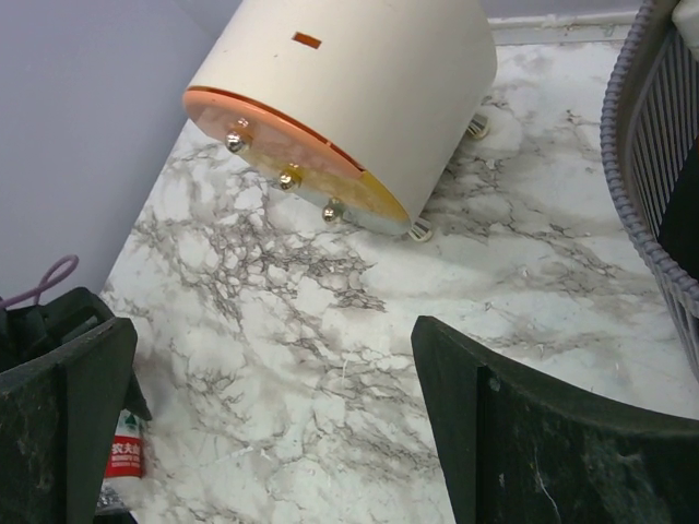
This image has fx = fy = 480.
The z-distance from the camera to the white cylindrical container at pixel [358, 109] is 33.8cm.
